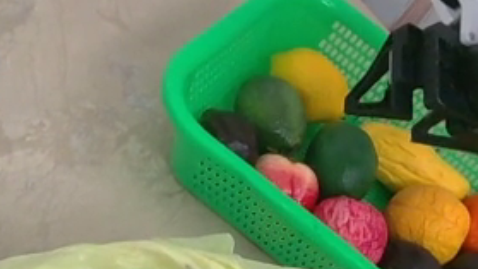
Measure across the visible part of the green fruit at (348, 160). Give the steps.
Actual span ≈ 6.1 cm
Edges: (307, 160), (376, 160)
Span in the image = 376 - 307 = 69 px
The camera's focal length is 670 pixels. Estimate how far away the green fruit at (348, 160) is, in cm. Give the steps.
Depth = focal length × actual span / span in the image = 670 × 6.1 / 69 = 59.2 cm
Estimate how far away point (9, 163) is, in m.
0.50
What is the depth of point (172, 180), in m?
0.56
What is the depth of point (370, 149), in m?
0.60
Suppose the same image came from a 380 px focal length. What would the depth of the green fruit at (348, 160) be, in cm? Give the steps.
Depth = focal length × actual span / span in the image = 380 × 6.1 / 69 = 33.6 cm
